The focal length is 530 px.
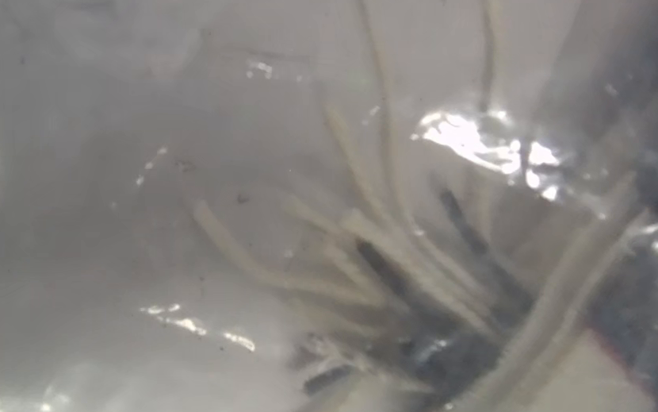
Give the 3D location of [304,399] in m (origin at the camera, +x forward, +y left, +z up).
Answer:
(0.137, 0.007, -0.046)

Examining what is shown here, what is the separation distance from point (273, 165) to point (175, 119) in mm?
26

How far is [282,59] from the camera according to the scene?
0.394ft

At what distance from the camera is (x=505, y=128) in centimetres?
16.2

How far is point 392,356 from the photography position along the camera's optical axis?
0.153m

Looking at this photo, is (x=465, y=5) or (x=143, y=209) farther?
(x=465, y=5)

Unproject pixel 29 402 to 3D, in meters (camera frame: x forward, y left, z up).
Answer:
(0.097, 0.061, -0.038)

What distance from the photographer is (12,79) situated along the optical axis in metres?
0.088

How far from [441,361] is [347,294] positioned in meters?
0.040

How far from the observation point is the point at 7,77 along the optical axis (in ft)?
0.288

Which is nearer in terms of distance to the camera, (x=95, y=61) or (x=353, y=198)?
(x=95, y=61)

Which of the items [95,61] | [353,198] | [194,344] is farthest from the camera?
[353,198]

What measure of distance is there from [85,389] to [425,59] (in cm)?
10.9

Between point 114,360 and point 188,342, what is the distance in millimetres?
17

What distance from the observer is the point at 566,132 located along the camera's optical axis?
17.5 cm

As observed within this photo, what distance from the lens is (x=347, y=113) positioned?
0.132m

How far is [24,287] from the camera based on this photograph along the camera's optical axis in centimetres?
9.4

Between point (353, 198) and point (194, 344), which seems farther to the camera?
point (353, 198)

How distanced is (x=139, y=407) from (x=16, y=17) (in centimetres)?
8.0

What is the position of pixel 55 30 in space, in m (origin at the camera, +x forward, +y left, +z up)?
(0.092, 0.052, 0.031)

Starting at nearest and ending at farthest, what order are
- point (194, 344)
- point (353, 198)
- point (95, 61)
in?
1. point (95, 61)
2. point (194, 344)
3. point (353, 198)

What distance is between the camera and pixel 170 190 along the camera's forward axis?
4.30 inches

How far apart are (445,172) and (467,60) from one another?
2.7 centimetres
